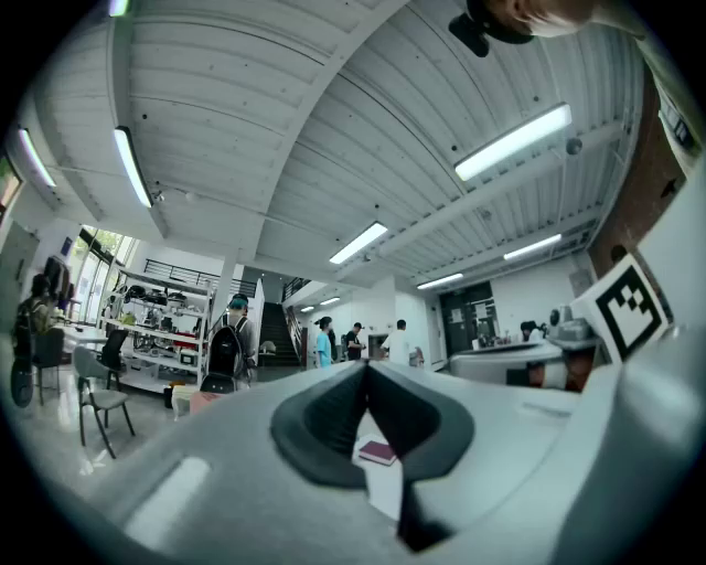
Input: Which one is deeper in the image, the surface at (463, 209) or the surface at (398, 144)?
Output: surface at (463, 209)
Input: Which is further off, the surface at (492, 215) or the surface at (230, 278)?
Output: surface at (230, 278)
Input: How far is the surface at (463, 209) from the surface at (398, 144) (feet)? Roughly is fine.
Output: 4
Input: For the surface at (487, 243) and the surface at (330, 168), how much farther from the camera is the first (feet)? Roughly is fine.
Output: 4
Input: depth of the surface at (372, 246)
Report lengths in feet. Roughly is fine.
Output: 10
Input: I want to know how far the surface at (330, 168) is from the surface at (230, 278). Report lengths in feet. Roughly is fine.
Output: 9
